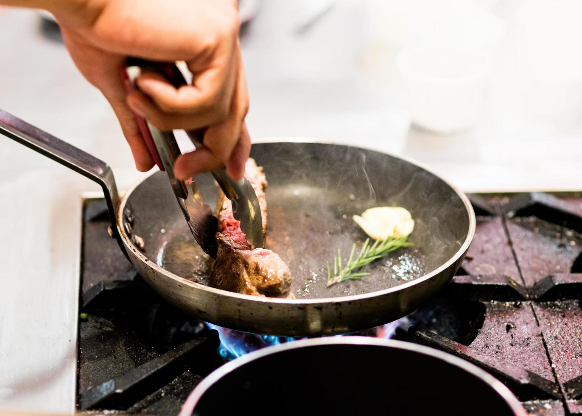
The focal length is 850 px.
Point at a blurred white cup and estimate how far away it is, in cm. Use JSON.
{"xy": [444, 85], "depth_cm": 80.9}
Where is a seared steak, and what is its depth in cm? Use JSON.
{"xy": [240, 253], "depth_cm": 59.4}
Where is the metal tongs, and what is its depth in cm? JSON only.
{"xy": [189, 192], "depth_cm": 60.0}
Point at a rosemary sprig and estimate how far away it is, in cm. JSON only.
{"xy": [362, 259], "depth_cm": 65.8}
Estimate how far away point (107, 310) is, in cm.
62.6
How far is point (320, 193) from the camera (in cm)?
74.9
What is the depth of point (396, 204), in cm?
72.5
